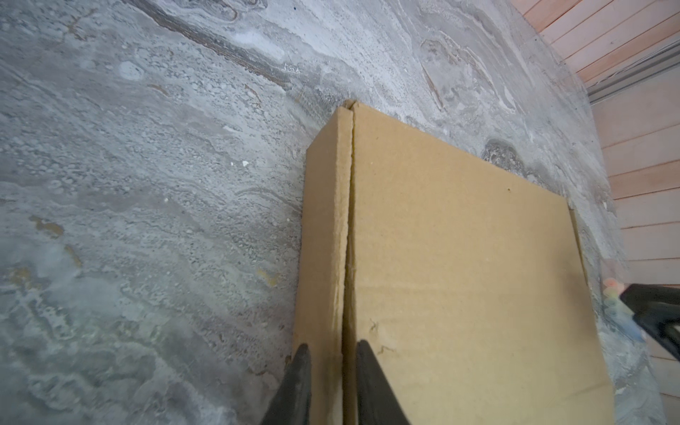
viewer distance to the cardboard at [464, 295]: 13.7cm
left/right shift for the cardboard at [464, 295]: 7.7cm to the right
